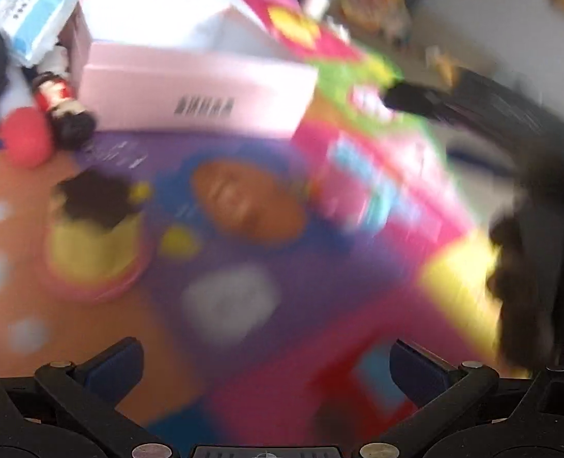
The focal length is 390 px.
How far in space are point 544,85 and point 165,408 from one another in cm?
215.7

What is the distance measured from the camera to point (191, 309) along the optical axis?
17.1 cm

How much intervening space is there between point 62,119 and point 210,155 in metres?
0.11

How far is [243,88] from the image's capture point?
26.8 centimetres

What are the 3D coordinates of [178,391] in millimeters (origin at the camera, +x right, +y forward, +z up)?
(-41, 141, -65)

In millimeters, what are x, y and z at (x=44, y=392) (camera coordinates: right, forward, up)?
(-56, 73, -38)

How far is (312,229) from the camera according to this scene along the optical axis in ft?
0.83

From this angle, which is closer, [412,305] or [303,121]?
[412,305]

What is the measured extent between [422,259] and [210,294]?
0.18 metres

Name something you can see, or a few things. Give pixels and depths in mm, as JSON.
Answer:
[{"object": "blue-and-white plastic packet", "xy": [27, 10], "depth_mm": 176}, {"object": "open-topped pale pink cardboard box", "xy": [197, 93], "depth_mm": 253}]

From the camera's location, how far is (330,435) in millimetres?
153

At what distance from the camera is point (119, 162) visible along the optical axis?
222 mm

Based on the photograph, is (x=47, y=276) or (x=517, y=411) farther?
(x=47, y=276)

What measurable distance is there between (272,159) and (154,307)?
6.53 inches

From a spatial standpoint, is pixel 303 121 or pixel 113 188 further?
pixel 303 121

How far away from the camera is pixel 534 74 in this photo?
1.60 metres

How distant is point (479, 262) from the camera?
1.079ft

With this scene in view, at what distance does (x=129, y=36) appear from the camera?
0.35 m
